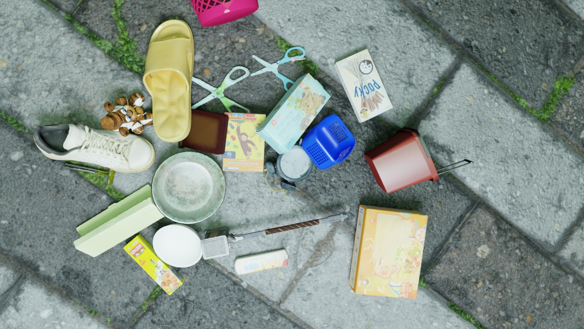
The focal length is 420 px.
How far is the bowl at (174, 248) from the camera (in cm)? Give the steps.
Edges: (152, 245), (201, 245)
Real span across the view ≈ 10.8 cm
Apparent span = 201 - 152 = 49 px
Distance from the camera = focal length × real span / apparent span = 420 × 10.8 / 49 = 92.6 cm
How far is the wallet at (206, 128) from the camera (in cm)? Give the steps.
Edges: (178, 141), (224, 150)
Real span across the view ≈ 10.1 cm
Apparent span = √((224 - 178)² + (150 - 141)²) = 47 px
Distance from the camera = focal length × real span / apparent span = 420 × 10.1 / 47 = 90.3 cm
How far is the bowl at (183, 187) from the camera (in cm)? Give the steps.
Edges: (151, 186), (226, 186)
Real span across the view ≈ 16.4 cm
Apparent span = 226 - 151 = 75 px
Distance from the camera = focal length × real span / apparent span = 420 × 16.4 / 75 = 91.8 cm
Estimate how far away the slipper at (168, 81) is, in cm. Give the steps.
Edges: (171, 19), (166, 141)
Real span across the view ≈ 25.7 cm
Apparent span = √((171 - 166)² + (141 - 19)²) = 122 px
Distance from the camera = focal length × real span / apparent span = 420 × 25.7 / 122 = 88.5 cm
